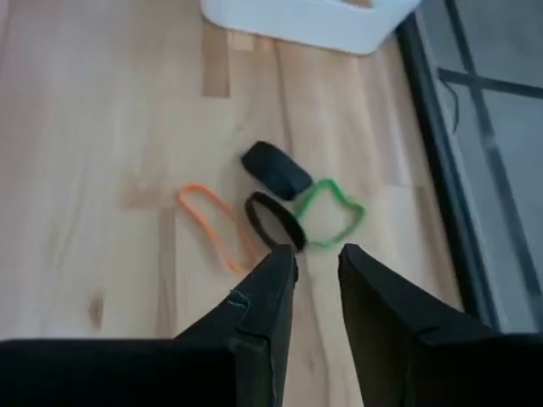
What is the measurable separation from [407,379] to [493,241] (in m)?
1.611

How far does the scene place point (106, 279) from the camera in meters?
0.235

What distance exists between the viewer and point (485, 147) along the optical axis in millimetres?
1588

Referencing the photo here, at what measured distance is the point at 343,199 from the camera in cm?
29.7

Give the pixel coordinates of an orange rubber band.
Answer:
(210, 217)

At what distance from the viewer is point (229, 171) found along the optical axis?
0.283 meters

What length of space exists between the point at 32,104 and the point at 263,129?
0.166 m

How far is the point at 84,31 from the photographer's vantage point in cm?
29.2

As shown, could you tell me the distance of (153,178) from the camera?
0.266m

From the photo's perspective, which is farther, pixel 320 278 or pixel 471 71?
pixel 471 71

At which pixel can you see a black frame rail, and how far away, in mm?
(447, 170), 322 mm

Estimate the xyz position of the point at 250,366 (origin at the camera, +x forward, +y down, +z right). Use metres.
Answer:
(0.039, 0.017, -0.002)

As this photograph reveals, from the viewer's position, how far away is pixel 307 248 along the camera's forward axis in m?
0.278

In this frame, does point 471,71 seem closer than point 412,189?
No

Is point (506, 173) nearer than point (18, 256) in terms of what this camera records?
No

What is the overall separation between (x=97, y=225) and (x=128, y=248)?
2.5cm

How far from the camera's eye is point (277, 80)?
12.83 inches

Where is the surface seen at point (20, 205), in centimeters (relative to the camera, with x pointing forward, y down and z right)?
(23.7, 0.1, -15.9)

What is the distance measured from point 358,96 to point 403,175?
8.7cm
